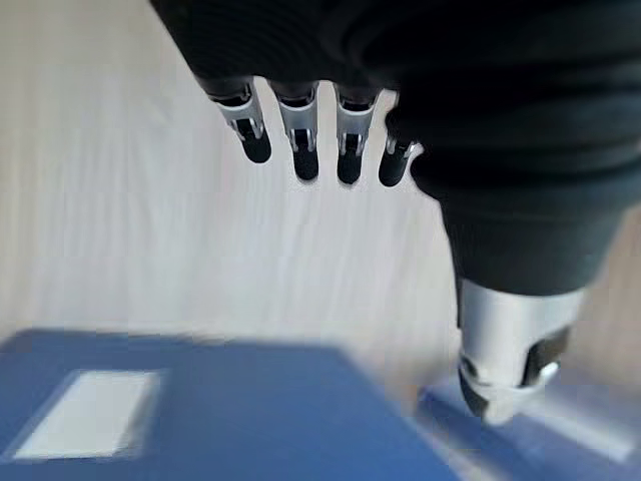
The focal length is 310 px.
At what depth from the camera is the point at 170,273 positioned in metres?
0.32

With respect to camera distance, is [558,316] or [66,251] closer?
[558,316]

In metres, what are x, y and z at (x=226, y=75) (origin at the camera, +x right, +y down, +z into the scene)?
(-0.024, -0.044, 0.075)

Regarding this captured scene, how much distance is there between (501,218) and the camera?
0.201 ft

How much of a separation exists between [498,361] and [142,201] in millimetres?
324

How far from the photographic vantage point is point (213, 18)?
0.204ft

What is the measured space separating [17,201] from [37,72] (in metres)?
0.11

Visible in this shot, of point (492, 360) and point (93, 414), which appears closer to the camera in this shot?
point (492, 360)

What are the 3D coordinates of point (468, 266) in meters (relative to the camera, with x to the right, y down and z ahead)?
(0.033, 0.002, 0.072)

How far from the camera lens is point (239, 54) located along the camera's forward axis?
0.223 ft

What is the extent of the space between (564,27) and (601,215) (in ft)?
0.10

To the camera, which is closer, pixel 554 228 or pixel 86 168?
pixel 554 228

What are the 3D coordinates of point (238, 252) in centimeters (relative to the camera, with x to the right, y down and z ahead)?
(-9.6, -0.7, 33.9)

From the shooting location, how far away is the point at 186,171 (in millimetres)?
307

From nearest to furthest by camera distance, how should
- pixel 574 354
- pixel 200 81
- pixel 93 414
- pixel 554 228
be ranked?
pixel 554 228, pixel 200 81, pixel 93 414, pixel 574 354

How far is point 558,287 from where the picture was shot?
0.06 meters

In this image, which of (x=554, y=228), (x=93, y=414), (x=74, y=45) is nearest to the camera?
(x=554, y=228)

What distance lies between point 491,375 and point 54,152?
363mm

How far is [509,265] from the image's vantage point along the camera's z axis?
6.5 cm

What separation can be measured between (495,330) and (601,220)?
0.03 metres

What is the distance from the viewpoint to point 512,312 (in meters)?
0.07

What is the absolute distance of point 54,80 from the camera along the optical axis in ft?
0.86

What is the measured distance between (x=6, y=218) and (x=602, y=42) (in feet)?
1.29
